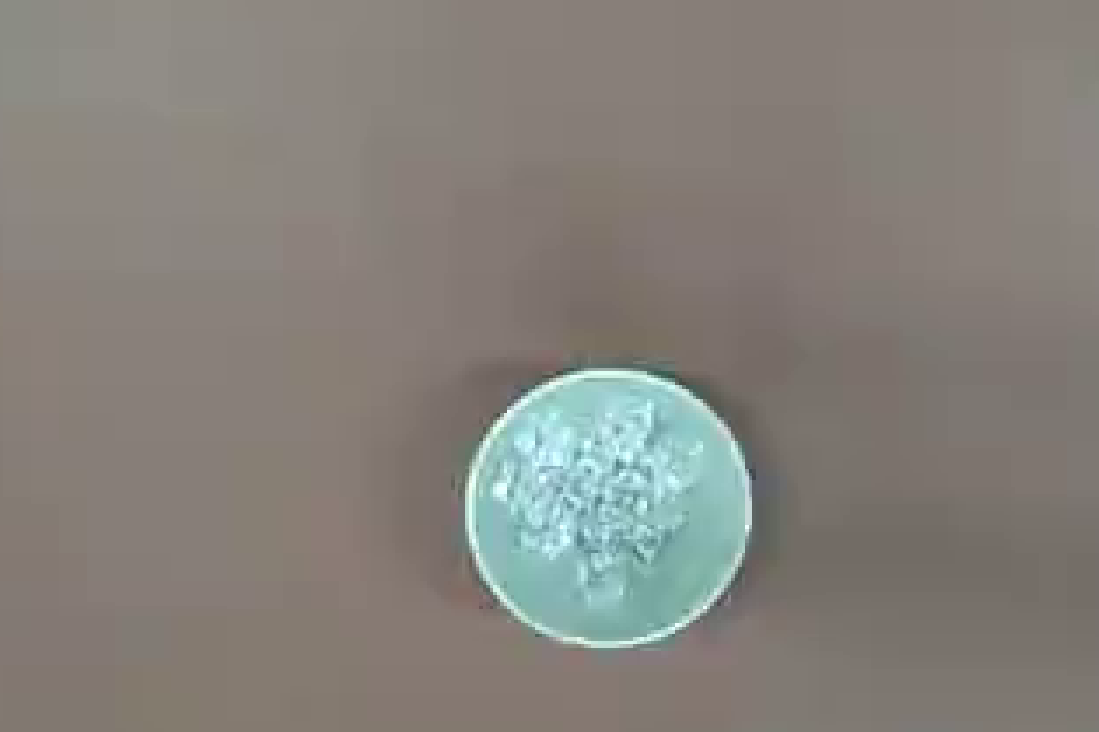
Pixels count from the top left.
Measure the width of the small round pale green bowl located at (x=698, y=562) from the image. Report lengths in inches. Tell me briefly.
Probably around 5.0 inches.
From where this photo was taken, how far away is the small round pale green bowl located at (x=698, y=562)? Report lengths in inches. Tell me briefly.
Roughly 23.7 inches.
